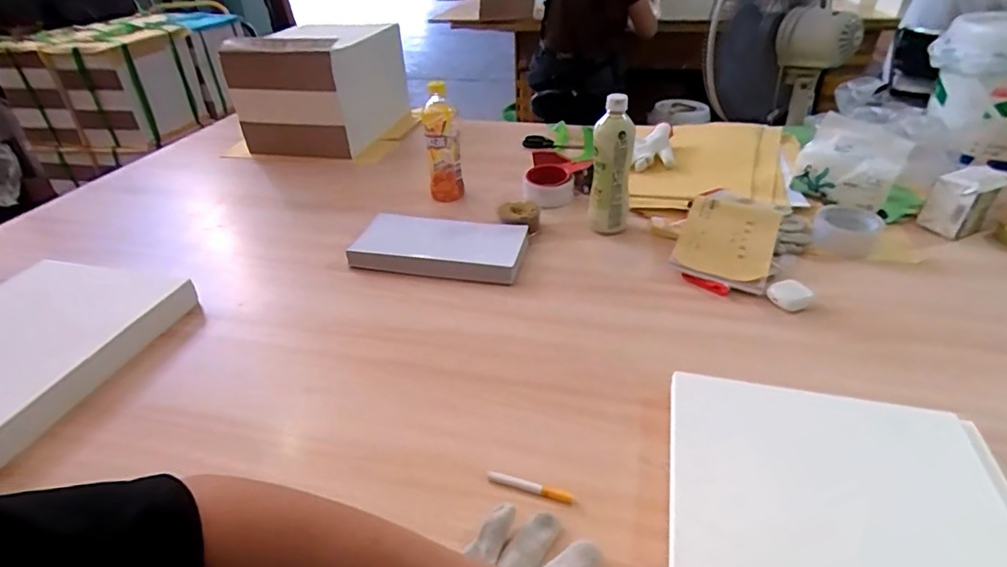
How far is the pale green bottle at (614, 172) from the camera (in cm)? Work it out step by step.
Opposite edges: (617, 92), (607, 234)
True size ≈ 22.7 cm
Apparent size = sqrt((617 - 607)^2 + (234 - 92)^2) = 142 px
Focal length ≈ 540 px
Depth = focal length * true size / apparent size = 540 * 22.7 / 142 = 86.3 cm
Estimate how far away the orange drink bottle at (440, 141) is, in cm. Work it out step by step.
Opposite edges: (433, 80), (450, 202)
True size ≈ 22.7 cm
Apparent size = sqrt((450 - 433)^2 + (202 - 80)^2) = 123 px
Depth = focal length * true size / apparent size = 540 * 22.7 / 123 = 99.7 cm
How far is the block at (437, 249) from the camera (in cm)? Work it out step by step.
Opposite edges: (354, 241), (523, 256)
True size ≈ 27.1 cm
Apparent size = sqrt((523 - 354)^2 + (256 - 241)^2) = 170 px
Depth = focal length * true size / apparent size = 540 * 27.1 / 170 = 86.1 cm
